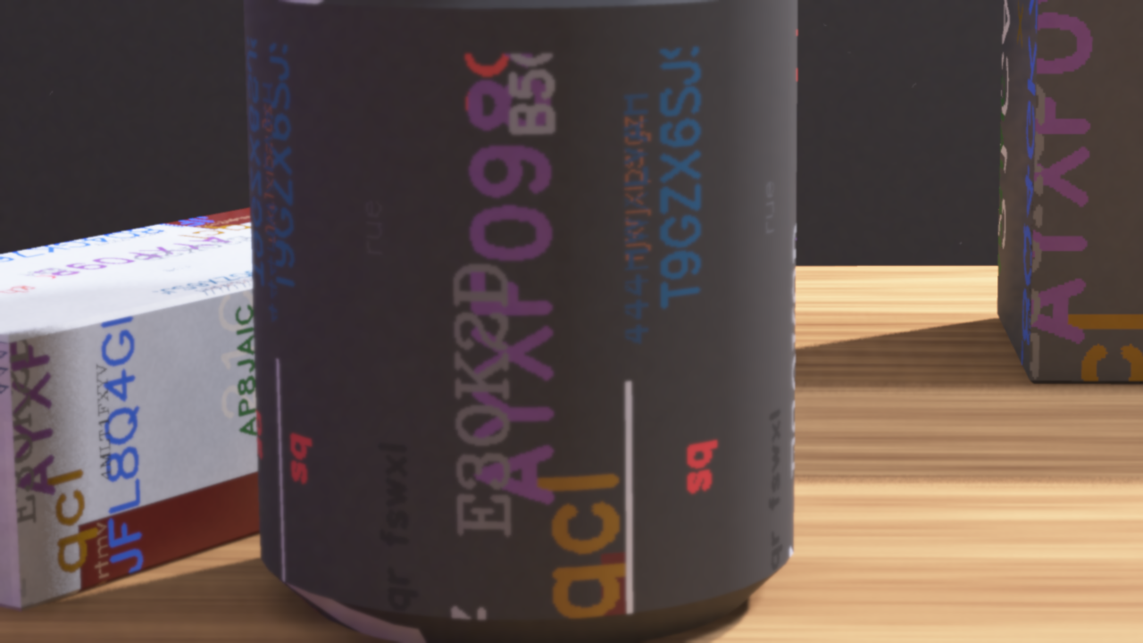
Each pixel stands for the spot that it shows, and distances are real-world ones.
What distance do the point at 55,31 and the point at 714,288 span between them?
0.604m

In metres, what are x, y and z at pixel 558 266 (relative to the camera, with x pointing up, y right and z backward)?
(0.007, -0.002, -0.340)

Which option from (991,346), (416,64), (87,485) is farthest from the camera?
(991,346)

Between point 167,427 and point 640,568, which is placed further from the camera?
point 167,427

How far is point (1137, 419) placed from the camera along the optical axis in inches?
18.90

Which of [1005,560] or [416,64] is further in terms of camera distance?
[1005,560]

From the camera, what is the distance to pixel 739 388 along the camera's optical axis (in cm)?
35.5

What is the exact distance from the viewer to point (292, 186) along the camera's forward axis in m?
0.351

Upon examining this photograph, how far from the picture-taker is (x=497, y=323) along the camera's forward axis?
0.341 meters

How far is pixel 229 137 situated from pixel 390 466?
588 mm

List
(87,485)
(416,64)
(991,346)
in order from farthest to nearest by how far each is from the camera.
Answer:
(991,346), (87,485), (416,64)

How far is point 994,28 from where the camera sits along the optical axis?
91.9 cm

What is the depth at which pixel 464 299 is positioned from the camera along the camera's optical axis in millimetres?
341

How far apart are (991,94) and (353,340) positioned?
0.603m

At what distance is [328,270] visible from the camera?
348mm

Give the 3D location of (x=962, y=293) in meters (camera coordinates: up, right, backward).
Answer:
(0.006, 0.083, -0.598)

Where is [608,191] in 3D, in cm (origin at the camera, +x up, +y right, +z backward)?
(1.6, 0.4, -33.9)

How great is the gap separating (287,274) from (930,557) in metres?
0.103

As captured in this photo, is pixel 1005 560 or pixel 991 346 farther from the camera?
pixel 991 346

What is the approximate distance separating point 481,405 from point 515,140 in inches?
1.28

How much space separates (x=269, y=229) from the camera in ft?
1.175

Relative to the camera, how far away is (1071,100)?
49.8cm

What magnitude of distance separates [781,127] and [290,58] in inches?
2.46
